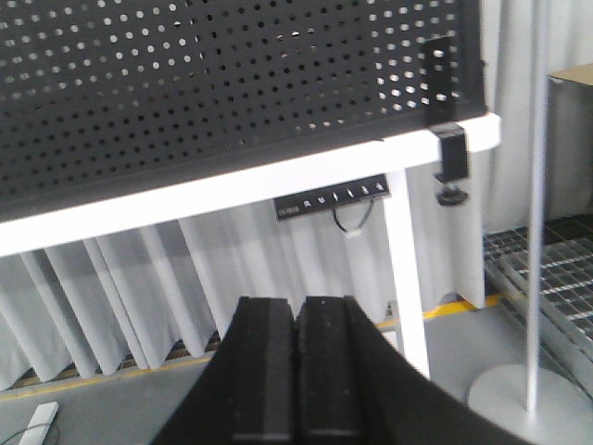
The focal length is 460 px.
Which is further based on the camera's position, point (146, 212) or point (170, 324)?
point (170, 324)

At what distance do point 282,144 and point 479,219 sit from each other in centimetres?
97.5

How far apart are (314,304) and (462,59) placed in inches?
18.13

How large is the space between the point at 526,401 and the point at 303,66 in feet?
3.293

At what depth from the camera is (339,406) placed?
3.09 inches

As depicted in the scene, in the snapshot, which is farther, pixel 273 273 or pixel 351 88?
pixel 273 273

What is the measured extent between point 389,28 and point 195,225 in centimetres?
93.9

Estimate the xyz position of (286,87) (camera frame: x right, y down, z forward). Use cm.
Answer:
(-1.0, -13.0, 49.6)

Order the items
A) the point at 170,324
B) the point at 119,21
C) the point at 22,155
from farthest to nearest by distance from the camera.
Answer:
1. the point at 170,324
2. the point at 22,155
3. the point at 119,21

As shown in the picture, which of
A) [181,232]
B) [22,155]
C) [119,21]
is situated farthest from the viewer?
[181,232]

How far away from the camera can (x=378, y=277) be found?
1.424 metres

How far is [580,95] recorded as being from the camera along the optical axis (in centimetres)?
139.2

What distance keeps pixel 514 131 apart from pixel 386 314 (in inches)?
27.39

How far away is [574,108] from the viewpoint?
1.414 metres

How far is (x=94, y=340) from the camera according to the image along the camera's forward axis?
1419 mm

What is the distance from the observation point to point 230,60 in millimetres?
479

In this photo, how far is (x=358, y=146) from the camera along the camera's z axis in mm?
521

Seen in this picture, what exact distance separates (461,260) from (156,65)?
1.182 m

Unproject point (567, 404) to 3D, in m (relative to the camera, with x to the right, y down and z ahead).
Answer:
(0.634, 0.459, 1.087)

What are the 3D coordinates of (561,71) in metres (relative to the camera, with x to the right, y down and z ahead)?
(0.755, -0.389, 1.322)

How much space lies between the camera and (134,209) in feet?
1.698

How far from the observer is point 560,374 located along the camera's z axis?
117.9 centimetres
